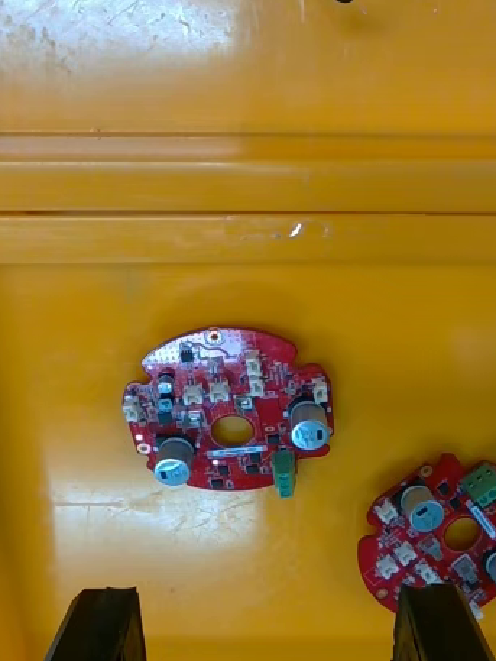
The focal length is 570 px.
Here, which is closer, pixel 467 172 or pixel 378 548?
pixel 467 172

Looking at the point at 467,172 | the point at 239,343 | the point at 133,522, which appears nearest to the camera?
the point at 467,172

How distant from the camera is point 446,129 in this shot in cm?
21.8

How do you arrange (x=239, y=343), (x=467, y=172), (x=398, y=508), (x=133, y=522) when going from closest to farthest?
1. (x=467, y=172)
2. (x=239, y=343)
3. (x=398, y=508)
4. (x=133, y=522)

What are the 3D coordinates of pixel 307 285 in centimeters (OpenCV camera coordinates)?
(2.5, -1.9, 24.1)

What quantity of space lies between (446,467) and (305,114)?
0.561ft

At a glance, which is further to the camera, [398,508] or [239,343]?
[398,508]

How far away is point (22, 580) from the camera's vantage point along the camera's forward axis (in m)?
0.31

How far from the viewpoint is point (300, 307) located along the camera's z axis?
0.24 meters

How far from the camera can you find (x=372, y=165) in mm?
163

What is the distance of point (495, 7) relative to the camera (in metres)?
0.20

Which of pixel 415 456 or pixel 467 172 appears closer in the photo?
pixel 467 172

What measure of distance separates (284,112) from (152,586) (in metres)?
0.25

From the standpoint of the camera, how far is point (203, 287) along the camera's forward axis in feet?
0.80

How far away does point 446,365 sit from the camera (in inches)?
9.89

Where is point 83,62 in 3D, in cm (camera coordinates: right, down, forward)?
(-6.2, -10.1, 21.7)

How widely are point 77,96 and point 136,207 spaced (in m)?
0.08

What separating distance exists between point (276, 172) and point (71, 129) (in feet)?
0.34

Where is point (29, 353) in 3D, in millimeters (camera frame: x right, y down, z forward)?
(-98, 10, 259)

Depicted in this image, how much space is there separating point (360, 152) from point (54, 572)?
260mm

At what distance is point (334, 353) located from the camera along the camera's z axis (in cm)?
25.2

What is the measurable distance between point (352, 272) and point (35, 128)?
5.47 inches

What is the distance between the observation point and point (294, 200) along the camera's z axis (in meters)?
0.17
